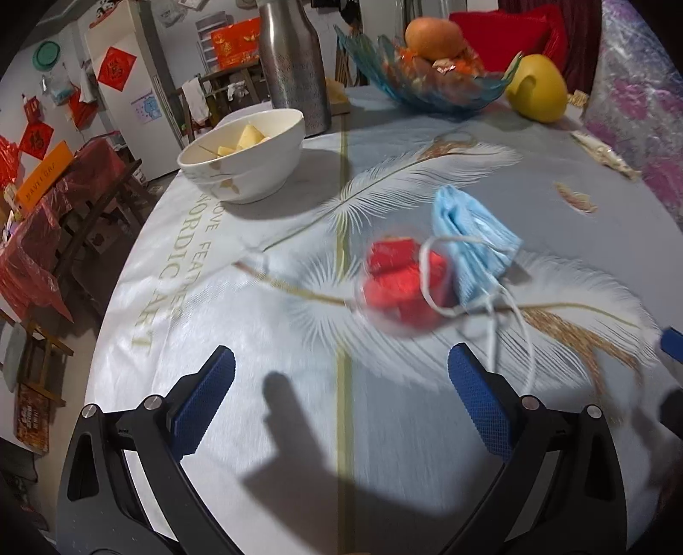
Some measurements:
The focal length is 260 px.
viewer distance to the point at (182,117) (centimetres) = 166.5
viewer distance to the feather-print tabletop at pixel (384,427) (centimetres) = 10.4
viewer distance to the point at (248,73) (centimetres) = 131.3
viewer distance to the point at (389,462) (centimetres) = 9.4
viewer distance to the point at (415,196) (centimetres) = 19.4
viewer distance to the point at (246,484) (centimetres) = 9.0
